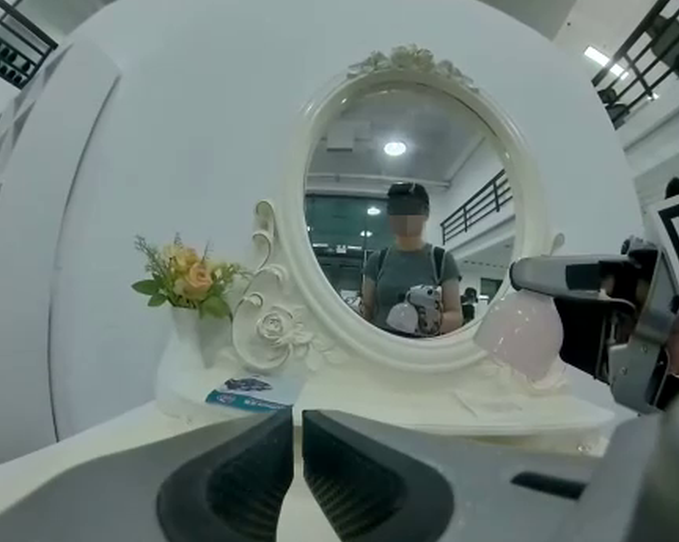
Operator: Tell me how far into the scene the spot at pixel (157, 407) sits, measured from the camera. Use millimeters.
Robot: about 307 millimeters
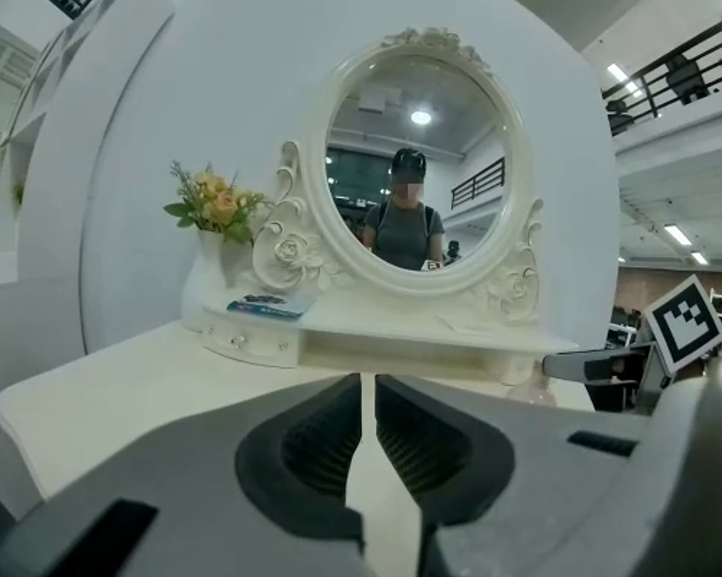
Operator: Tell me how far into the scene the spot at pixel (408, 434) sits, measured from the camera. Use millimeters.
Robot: about 81 millimeters
